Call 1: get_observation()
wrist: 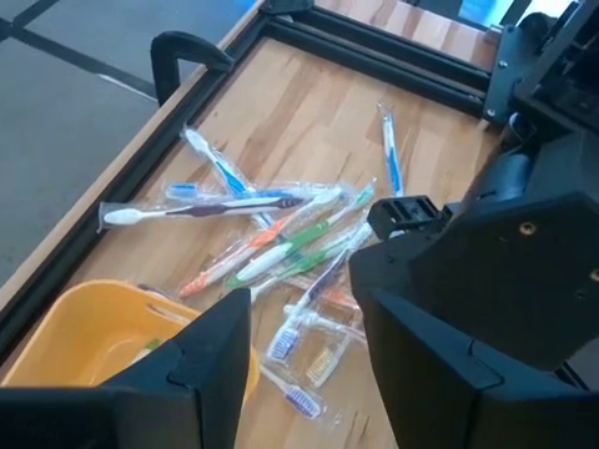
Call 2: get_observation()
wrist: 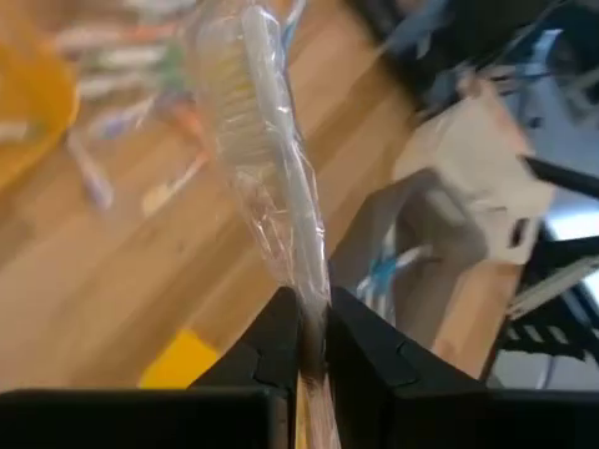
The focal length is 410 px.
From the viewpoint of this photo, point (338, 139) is 487 mm away.
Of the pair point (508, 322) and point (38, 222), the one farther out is point (508, 322).
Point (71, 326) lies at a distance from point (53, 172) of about 121 mm.
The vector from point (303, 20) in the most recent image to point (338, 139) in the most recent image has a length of 150 mm.
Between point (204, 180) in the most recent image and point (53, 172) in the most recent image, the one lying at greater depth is point (204, 180) in the most recent image.
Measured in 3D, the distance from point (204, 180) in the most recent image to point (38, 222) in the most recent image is 143 mm.
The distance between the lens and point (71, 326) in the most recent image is 298 mm.
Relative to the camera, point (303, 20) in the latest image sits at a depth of 488 mm.
